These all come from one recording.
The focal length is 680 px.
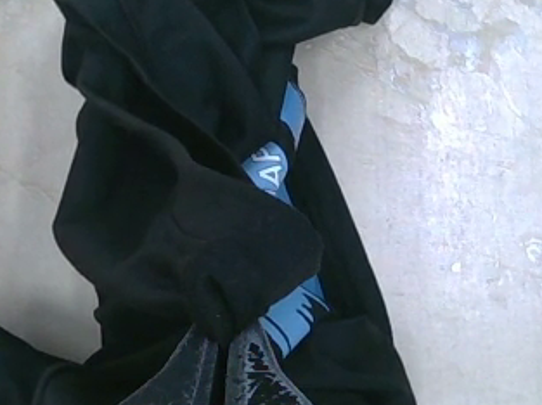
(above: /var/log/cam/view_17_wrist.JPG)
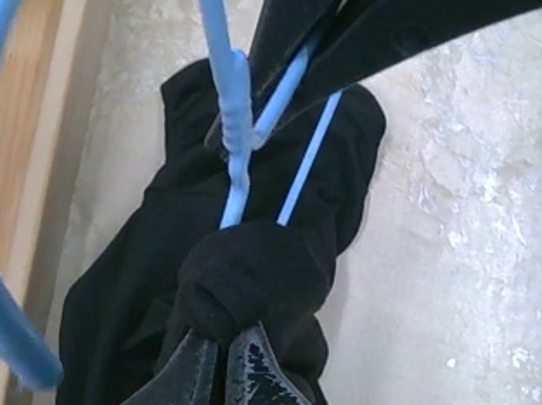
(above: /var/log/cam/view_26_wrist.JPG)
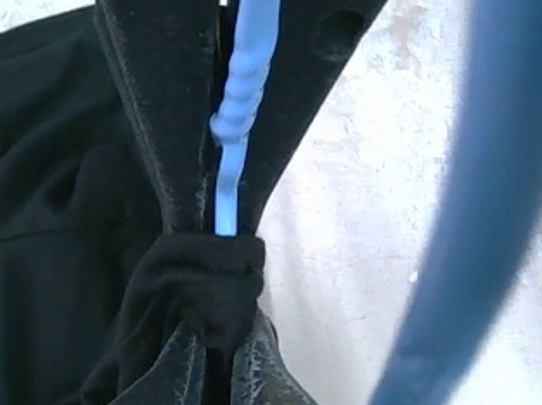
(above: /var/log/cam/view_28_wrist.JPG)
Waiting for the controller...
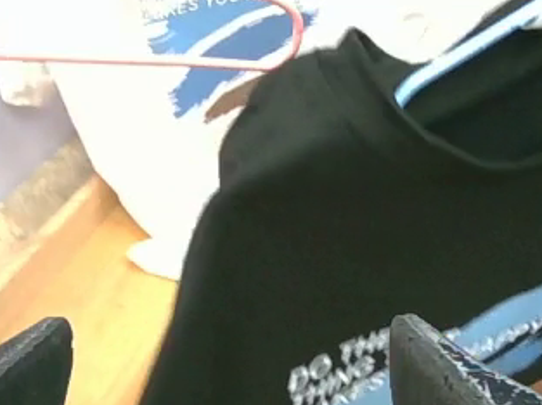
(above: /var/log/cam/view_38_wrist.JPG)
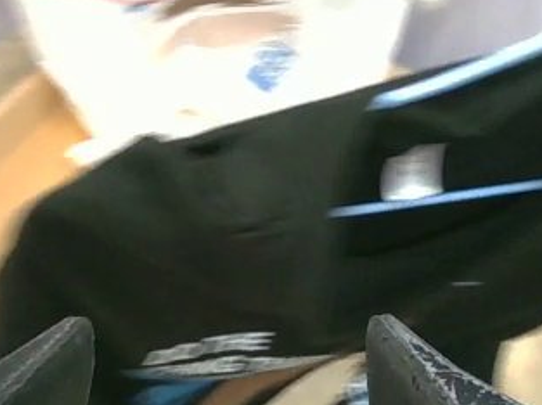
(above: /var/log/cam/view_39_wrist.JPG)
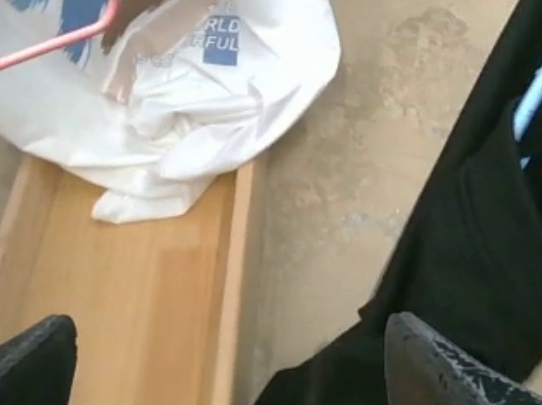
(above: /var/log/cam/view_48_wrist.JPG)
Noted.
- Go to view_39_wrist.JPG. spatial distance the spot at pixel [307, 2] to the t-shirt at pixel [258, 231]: 17.9 inches
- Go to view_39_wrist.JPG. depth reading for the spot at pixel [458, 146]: 9.5 inches
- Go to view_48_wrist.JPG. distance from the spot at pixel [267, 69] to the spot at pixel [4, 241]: 11.3 inches
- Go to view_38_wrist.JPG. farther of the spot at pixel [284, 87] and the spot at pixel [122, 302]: The spot at pixel [122, 302]
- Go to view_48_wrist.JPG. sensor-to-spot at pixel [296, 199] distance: 24.8 inches
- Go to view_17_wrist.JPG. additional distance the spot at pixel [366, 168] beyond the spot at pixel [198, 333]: 9.2 inches
